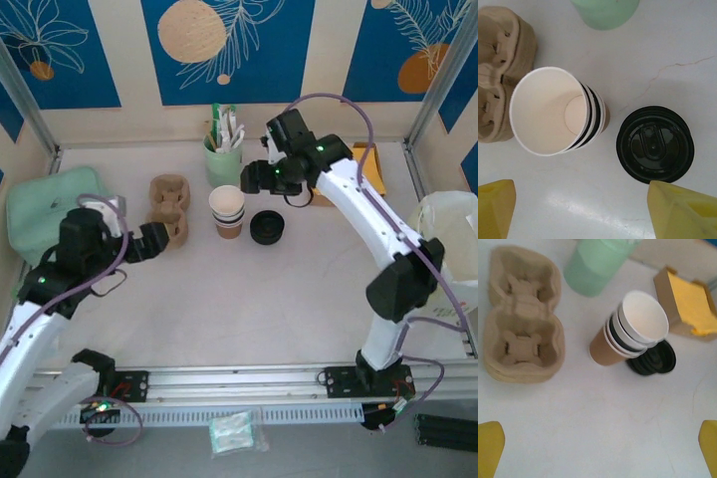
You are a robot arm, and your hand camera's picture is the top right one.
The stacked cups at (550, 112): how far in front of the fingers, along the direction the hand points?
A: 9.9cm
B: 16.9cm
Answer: B
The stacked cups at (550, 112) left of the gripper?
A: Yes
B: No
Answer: A
